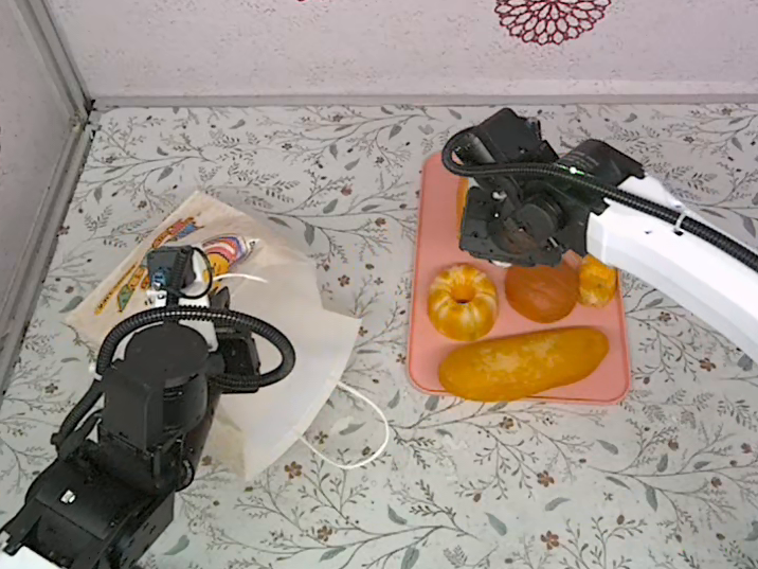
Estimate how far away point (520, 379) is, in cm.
89.8
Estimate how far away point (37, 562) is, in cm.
50.0
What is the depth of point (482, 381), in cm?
89.1
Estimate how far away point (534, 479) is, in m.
0.88
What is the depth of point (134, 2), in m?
1.14
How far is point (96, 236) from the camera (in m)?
1.08
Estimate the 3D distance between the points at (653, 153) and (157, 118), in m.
0.76
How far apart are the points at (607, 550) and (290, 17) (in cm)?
81.3
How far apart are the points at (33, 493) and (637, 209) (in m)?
0.46
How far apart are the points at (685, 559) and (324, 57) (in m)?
0.83
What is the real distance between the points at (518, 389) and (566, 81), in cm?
56.2
